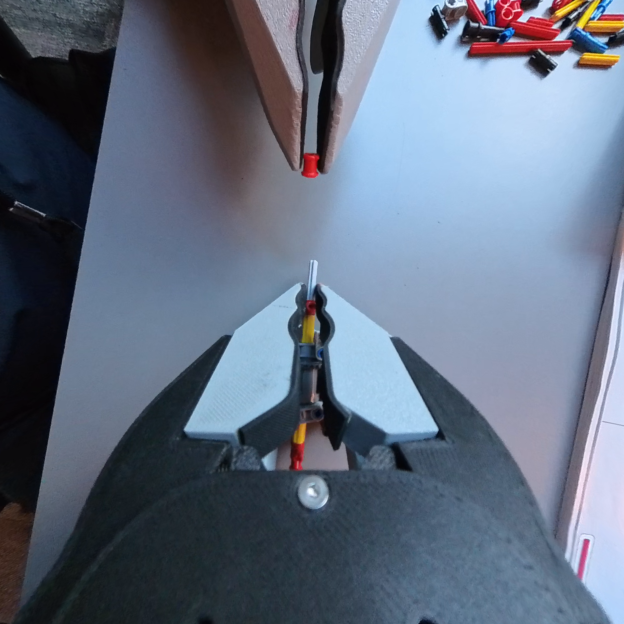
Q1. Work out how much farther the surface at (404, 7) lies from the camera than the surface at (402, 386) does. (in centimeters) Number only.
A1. 8.7

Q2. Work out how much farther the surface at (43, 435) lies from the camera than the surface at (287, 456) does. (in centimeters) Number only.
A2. 8.2

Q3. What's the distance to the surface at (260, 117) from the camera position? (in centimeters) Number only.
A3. 16.2

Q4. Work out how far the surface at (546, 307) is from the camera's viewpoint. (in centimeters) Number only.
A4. 17.0

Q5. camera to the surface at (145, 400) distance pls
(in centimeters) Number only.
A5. 16.2

